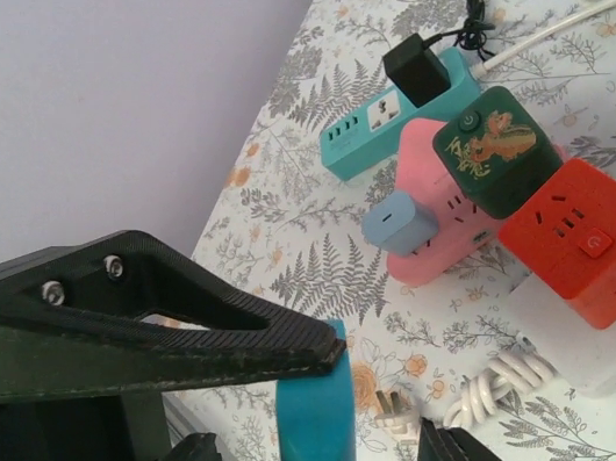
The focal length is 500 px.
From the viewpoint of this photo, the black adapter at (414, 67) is 400 mm away.
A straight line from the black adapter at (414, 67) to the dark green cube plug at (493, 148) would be 138 mm long.
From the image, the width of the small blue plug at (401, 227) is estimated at 44 mm.
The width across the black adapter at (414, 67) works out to 37 mm.
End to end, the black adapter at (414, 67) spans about 52 mm.
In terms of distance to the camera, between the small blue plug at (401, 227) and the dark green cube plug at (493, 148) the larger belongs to the small blue plug.
